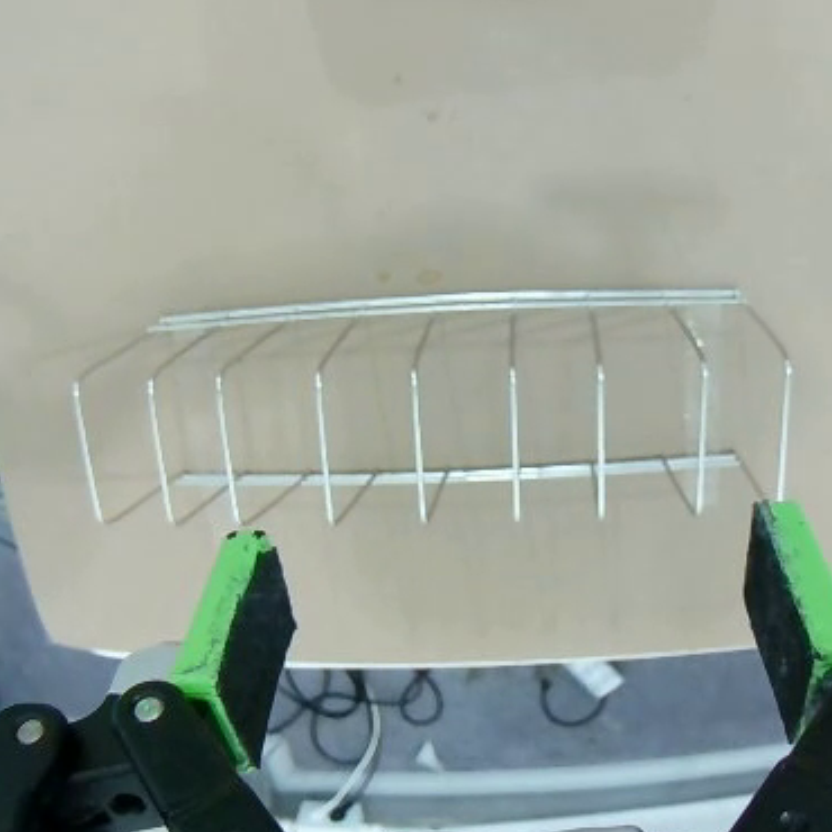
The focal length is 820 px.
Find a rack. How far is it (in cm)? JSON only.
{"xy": [387, 410], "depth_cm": 41.2}
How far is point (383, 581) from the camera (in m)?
0.43
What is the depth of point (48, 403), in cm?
41.5
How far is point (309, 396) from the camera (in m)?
0.41
